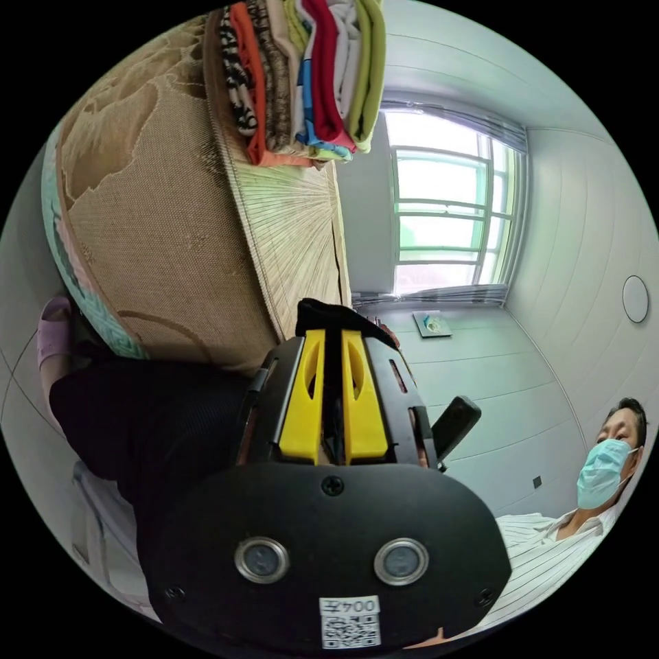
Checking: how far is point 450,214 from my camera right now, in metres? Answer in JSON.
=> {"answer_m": 2.54}
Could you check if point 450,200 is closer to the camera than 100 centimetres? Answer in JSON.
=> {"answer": false}
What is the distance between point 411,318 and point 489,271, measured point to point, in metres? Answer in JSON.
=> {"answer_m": 2.09}
